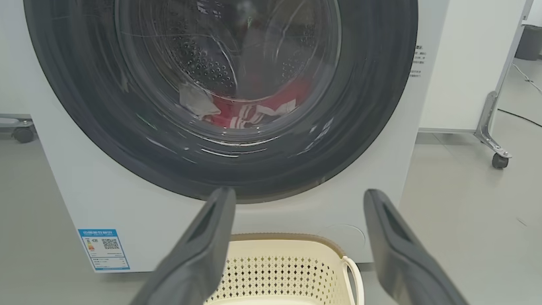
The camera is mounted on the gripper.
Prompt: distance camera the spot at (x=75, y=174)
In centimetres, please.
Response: 54.1 cm

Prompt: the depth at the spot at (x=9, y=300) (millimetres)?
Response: 627 mm

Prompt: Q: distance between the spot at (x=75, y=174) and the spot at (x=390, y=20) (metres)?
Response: 0.521 m

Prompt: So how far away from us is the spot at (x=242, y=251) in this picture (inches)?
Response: 22.9 in

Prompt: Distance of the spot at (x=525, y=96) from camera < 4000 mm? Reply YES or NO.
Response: YES

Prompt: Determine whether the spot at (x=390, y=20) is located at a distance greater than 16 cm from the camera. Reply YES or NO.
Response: YES

